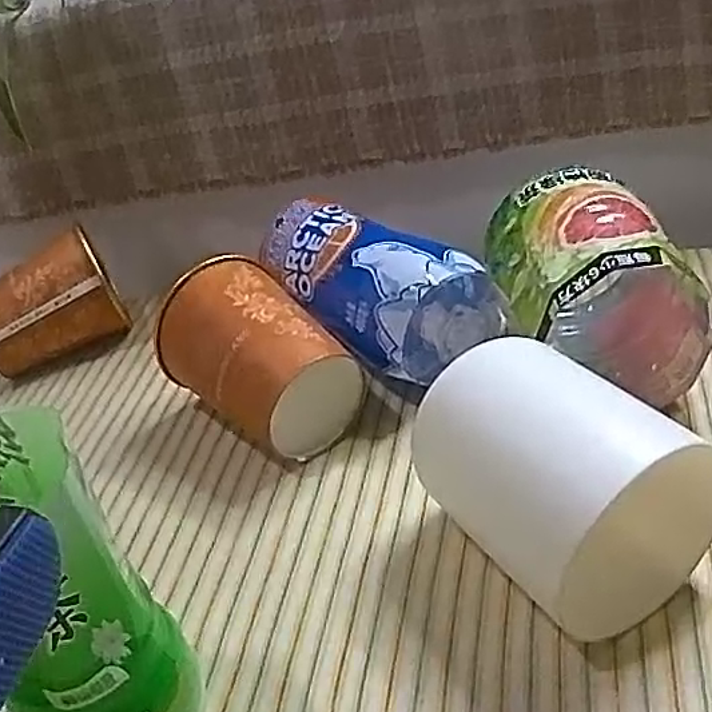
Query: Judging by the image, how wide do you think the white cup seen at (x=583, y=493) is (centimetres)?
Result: 6.7 centimetres
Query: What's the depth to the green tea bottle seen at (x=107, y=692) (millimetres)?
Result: 201 millimetres
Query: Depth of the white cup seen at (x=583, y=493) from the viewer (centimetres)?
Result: 22.1 centimetres
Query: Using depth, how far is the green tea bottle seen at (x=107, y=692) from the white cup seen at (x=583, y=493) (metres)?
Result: 0.147 metres
